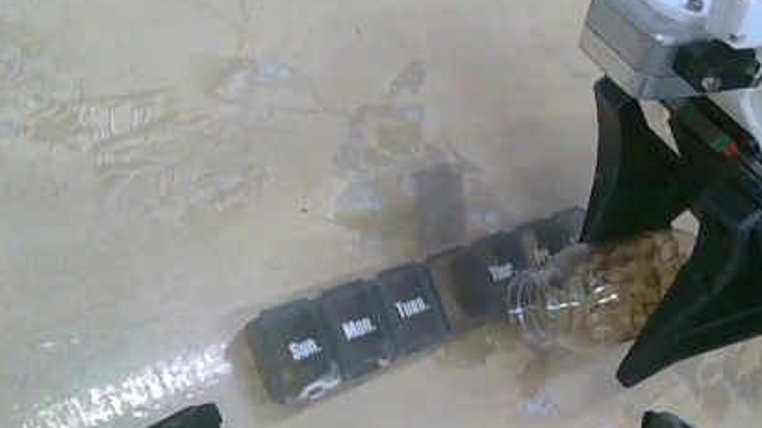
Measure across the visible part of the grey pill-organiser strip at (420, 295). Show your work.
True span ≈ 3.8 cm
Endpoints: (410, 264), (437, 343)
Span in pixels = √((437 − 410)² + (343 − 264)²) = 83 px
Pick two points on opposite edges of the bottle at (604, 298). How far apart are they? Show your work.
True span ≈ 4.8 cm
Endpoints: (596, 242), (612, 345)
Span in pixels = √((612 − 596)² + (345 − 242)²) = 104 px
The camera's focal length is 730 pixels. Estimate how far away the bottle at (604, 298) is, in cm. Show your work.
Distance = focal length × true span / span in pixels = 730 × 4.8 / 104 = 33.7 cm
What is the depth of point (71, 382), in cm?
26.8
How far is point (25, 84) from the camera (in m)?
0.289
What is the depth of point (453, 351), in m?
0.360
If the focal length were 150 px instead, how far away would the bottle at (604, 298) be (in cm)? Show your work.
Distance = focal length × true span / span in pixels = 150 × 4.8 / 104 = 6.9 cm
